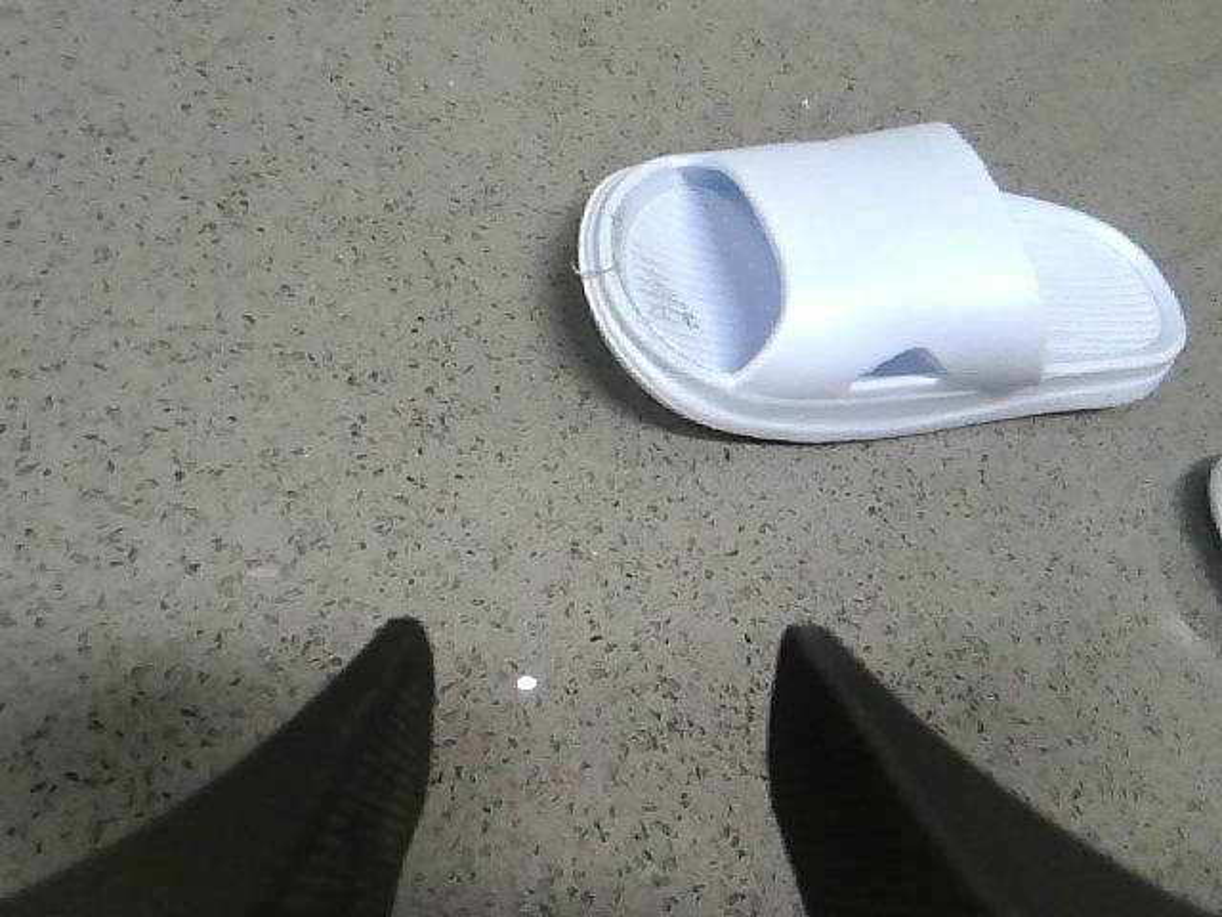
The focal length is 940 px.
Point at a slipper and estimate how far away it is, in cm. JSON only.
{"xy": [850, 287], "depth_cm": 24.7}
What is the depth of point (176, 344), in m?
0.22
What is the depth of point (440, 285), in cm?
26.2
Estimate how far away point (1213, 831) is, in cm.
27.5
